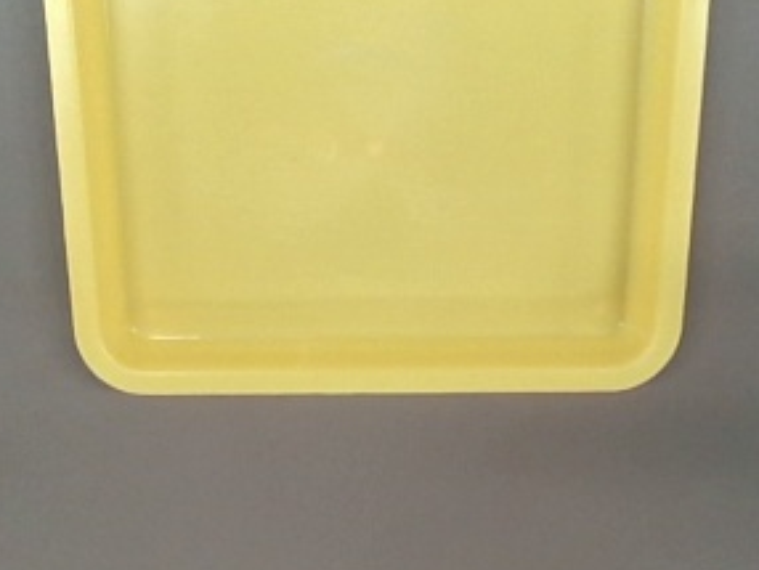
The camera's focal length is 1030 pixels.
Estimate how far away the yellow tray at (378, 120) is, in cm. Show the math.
Physical span ≈ 33.1 cm
Edges: (59, 135), (696, 135)
Span in the image = 696 - 59 = 637 px
Distance from the camera = focal length · physical span / span in the image = 1030 · 33.1 / 637 = 53.5 cm
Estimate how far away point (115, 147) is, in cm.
56.0
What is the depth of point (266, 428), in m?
0.607
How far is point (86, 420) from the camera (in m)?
0.609
